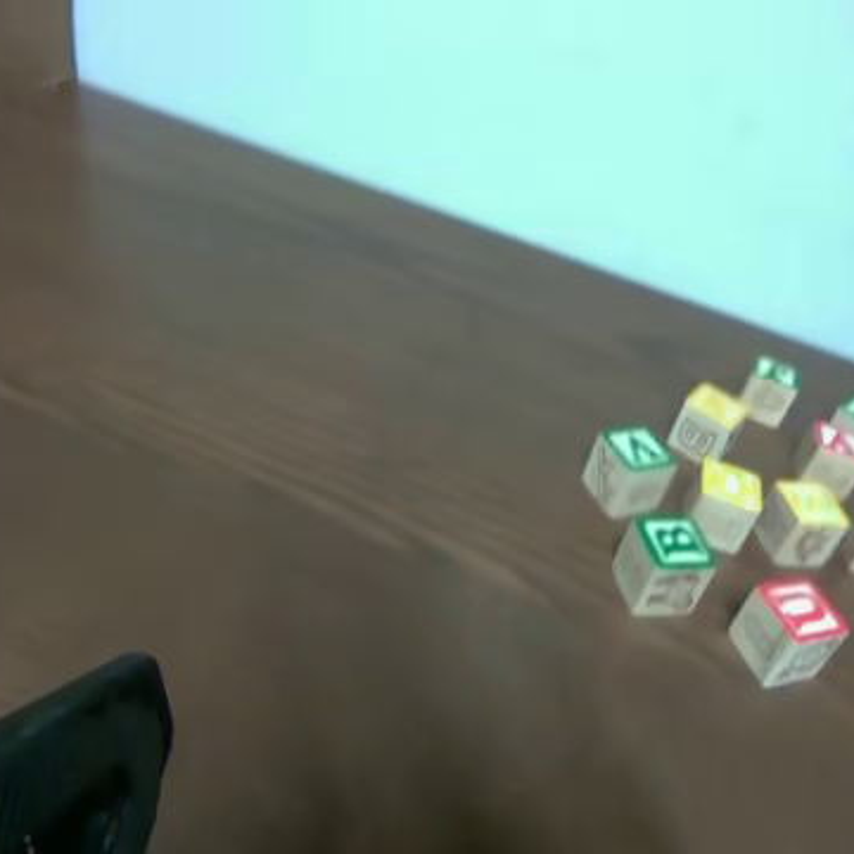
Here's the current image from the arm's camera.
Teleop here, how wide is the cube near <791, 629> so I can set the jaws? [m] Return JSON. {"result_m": 0.042}
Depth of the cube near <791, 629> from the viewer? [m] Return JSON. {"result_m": 0.300}
